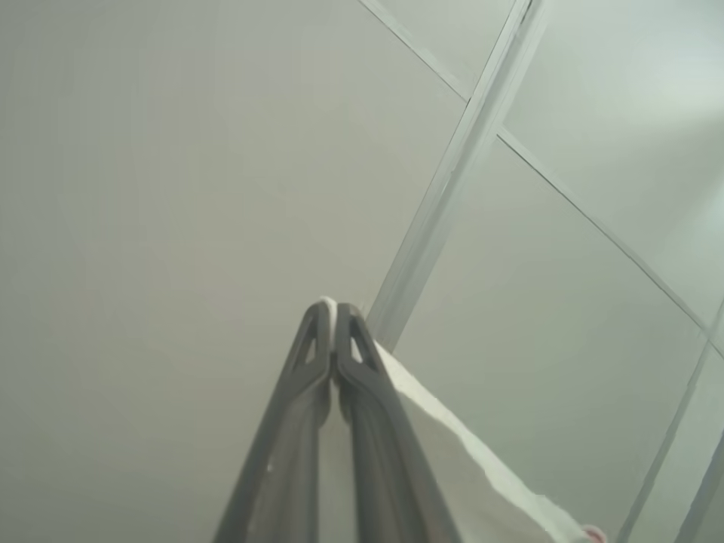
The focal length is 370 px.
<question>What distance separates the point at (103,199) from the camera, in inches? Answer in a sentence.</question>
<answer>The distance from the camera to the point at (103,199) is 14.7 in.</answer>
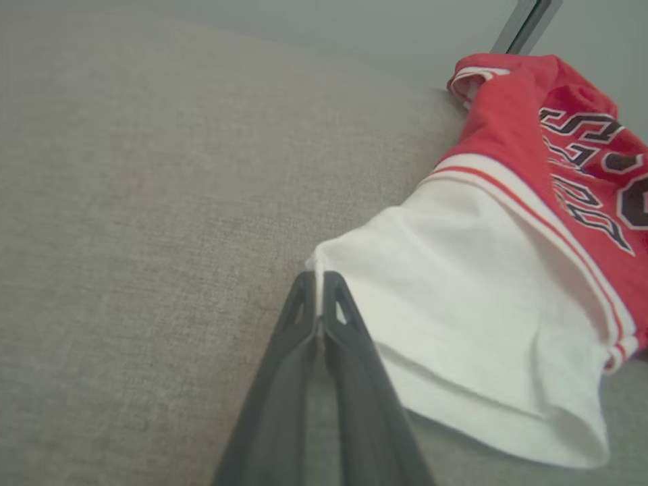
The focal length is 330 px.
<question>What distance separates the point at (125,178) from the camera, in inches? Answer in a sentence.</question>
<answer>The distance from the camera to the point at (125,178) is 5.6 in.</answer>
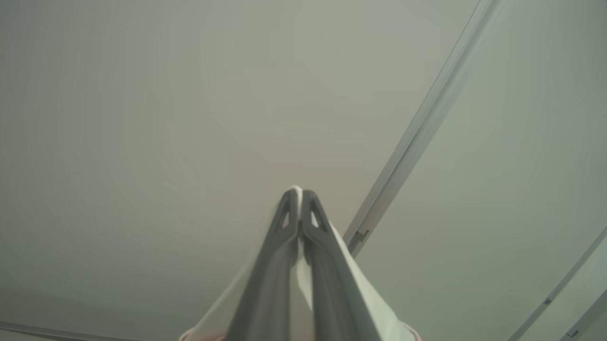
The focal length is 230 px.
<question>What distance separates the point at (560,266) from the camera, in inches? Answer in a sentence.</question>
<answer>The distance from the camera to the point at (560,266) is 33.2 in.</answer>
